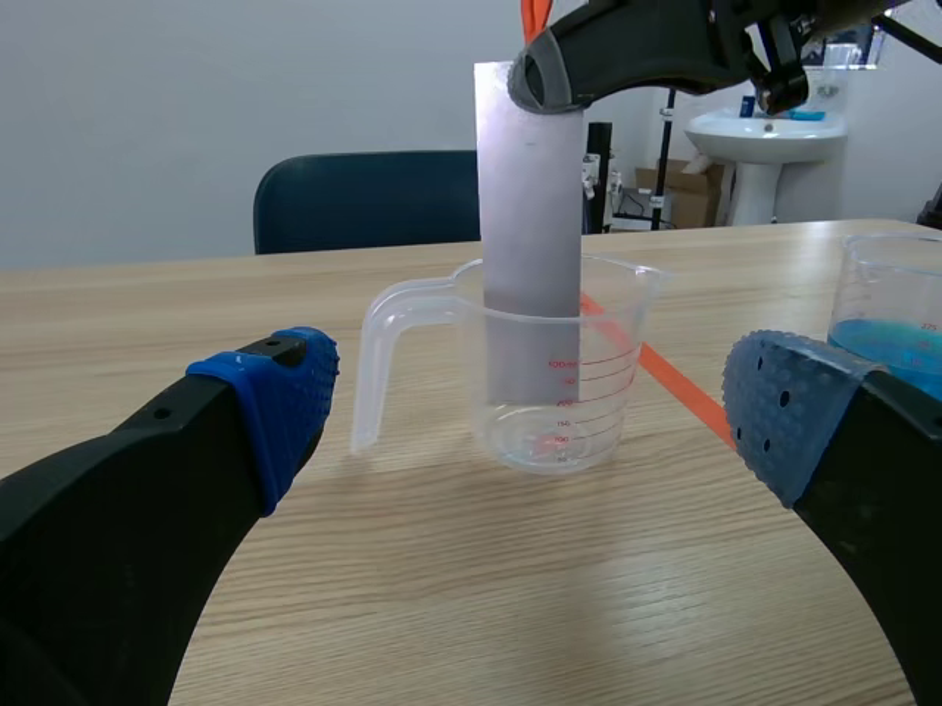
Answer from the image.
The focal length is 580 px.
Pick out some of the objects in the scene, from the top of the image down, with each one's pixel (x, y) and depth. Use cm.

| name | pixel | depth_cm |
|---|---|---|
| white pedestal sink | [758, 147] | 173.9 |
| brown cardboard box | [695, 199] | 195.1 |
| dark blue chair | [305, 203] | 65.8 |
| clear plastic measuring cup | [888, 305] | 30.8 |
| orange tape strip | [682, 389] | 35.6 |
| clear plastic measuring cup | [548, 396] | 23.7 |

